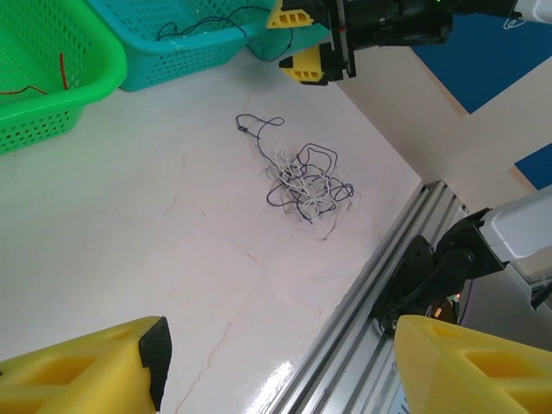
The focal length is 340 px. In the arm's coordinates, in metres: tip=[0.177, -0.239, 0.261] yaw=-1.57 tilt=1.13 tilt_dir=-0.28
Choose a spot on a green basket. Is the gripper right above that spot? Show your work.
Green basket: pixel (39, 29)
Going straight down, the gripper lands at: (129, 401)
Offset right in the image ≈ -0.172 m
Offset up in the image ≈ 0.317 m
Image right, in the arm's axes = (cos(yaw), sin(yaw)) = (cos(-1.57), sin(-1.57)) = (0.001, -1.000)
Image up, in the arm's axes = (-sin(yaw), cos(yaw)) = (1.000, 0.001)
Move = offset right × image right + offset up × image up = -0.172 × (0.001, -1.000) + 0.317 × (1.000, 0.001) = (0.317, 0.172) m
New position = tip + move = (0.177, -0.239) + (0.317, 0.172) = (0.494, -0.067) m
Length of the move = √(0.317² + 0.172²) = 0.361 m
Lined up (within 0.02 m)? 0.361 ≥ 0.02, so no
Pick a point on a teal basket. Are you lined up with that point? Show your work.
Teal basket: pixel (156, 60)
Going straight down, the gripper lands at: (129, 401)
Offset right in the image ≈ -0.059 m (measured parallel to the ground, though from here the point appears right of the landing spot)
Offset up in the image ≈ 0.312 m
Image right, in the arm's axes = (cos(yaw), sin(yaw)) = (cos(-1.57), sin(-1.57)) = (0.001, -1.000)
Image up, in the arm's axes = (-sin(yaw), cos(yaw)) = (1.000, 0.001)
Move = offset right × image right + offset up × image up = -0.059 × (0.001, -1.000) + 0.312 × (1.000, 0.001) = (0.312, 0.059) m
New position = tip + move = (0.177, -0.239) + (0.312, 0.059) = (0.489, -0.180) m
Length of the move = √(0.312² + 0.059²) = 0.318 m
Lined up (within 0.02 m)? 0.318 ≥ 0.02, so no
